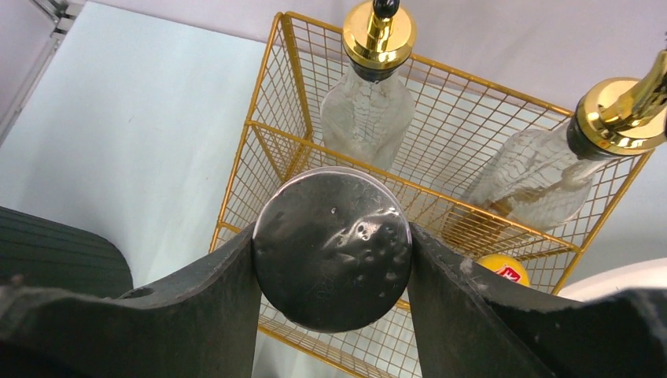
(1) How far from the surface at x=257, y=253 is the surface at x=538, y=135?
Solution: ~7.0 in
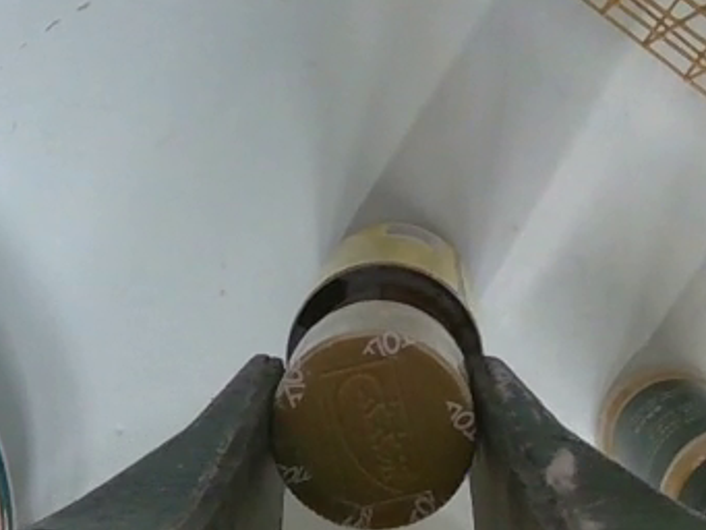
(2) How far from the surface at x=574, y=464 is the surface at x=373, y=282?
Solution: ~2.3 in
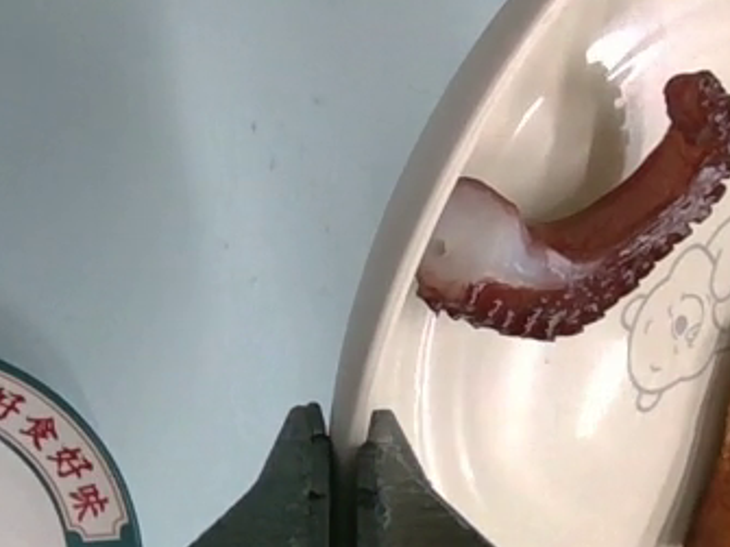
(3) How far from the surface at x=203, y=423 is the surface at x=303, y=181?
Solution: ~4.5 in
